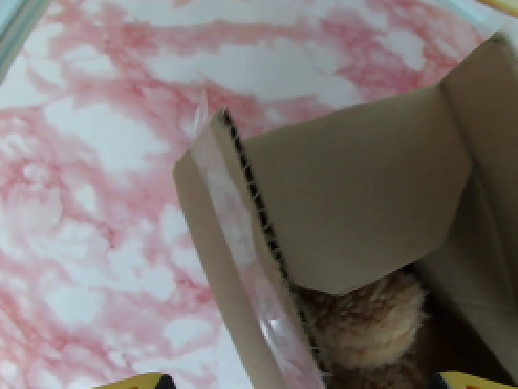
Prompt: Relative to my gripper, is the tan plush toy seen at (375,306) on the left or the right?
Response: right

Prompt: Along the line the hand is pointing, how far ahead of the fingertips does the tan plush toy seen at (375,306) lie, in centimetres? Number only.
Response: 6.0

